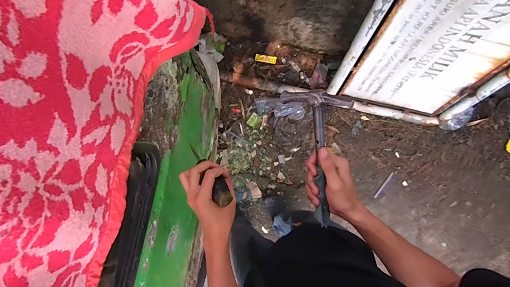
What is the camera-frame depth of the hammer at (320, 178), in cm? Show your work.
Edge pixels: (285, 91), (326, 226)
Real size parallel to the image plane ≈ 21.5 cm
Size in pixels = √((326 - 285)² + (226 - 91)²) = 141 px
Focal length ≈ 240 px
Depth = focal length · real size / size in pixels = 240 · 21.5 / 141 = 36.6 cm
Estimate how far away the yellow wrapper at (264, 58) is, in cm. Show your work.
Edge pixels: (254, 57), (276, 60)
Real size parallel to the image plane ≈ 13.3 cm
Size in pixels = √((276 - 254)² + (60 - 57)²) = 22 px
Depth = focal length · real size / size in pixels = 240 · 13.3 / 22 = 145.1 cm
